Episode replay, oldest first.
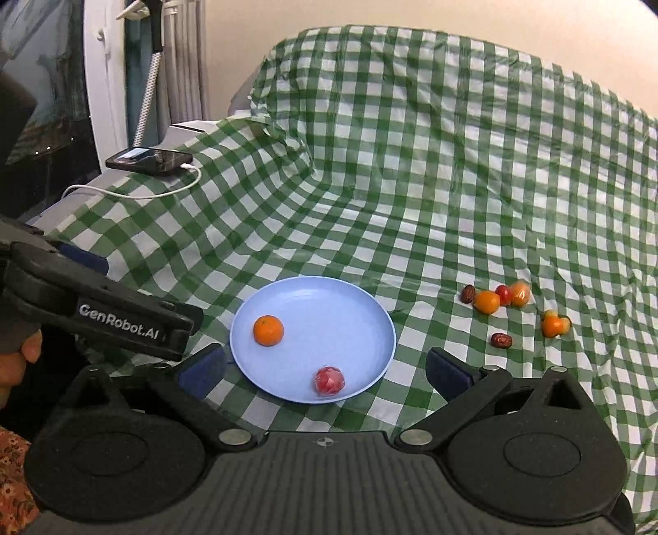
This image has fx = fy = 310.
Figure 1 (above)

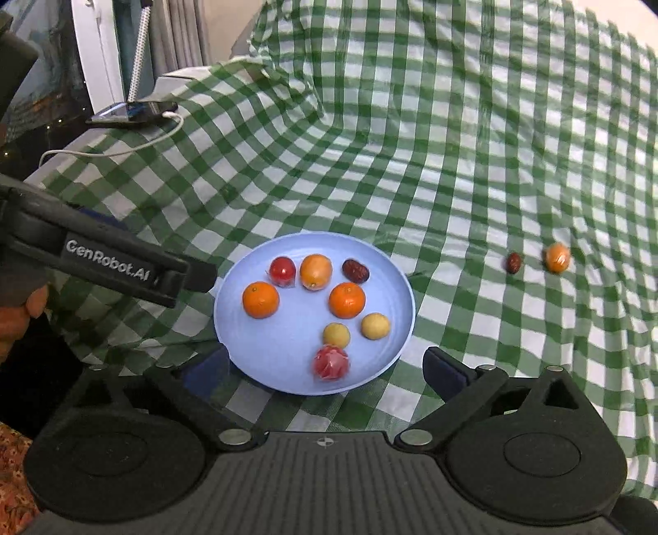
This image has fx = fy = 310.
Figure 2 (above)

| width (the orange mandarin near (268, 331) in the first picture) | 38mm. |
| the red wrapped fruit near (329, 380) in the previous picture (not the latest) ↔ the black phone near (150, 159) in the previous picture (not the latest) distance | 432mm. |
